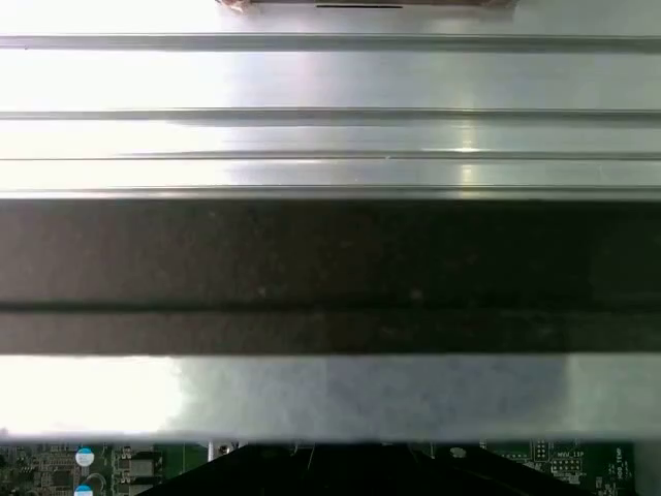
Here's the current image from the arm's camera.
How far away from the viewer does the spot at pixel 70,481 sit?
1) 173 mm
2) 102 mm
1
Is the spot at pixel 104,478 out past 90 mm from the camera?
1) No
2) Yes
2
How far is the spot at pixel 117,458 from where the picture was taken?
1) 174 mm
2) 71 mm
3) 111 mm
1
